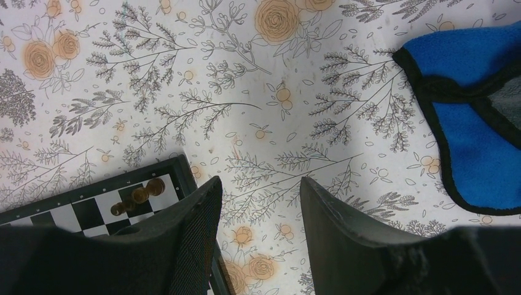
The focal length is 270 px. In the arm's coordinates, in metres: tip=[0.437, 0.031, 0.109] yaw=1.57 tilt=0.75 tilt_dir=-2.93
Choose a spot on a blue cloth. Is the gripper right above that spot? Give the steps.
Blue cloth: at (464, 55)
Spot straight below the gripper: (284, 154)
Gap right in the picture ≈ 0.128 m
Gap up in the picture ≈ 0.077 m
Picture right, in the arm's axes = (cos(yaw), sin(yaw)) = (cos(1.57), sin(1.57)) = (0.001, 1.000)
Picture up, in the arm's axes = (-sin(yaw), cos(yaw)) = (-1.000, 0.001)
Move = gap right × picture right + gap up × picture up = 0.128 × (0.001, 1.000) + 0.077 × (-1.000, 0.001) = (-0.077, 0.128) m
Goal = tip + move = (0.437, 0.031) + (-0.077, 0.128) = (0.360, 0.159) m
Length of the move = √((-0.077)² + 0.128²) = 0.149 m
Lined up (within 0.02 m)? 0.149 ≥ 0.02, so no
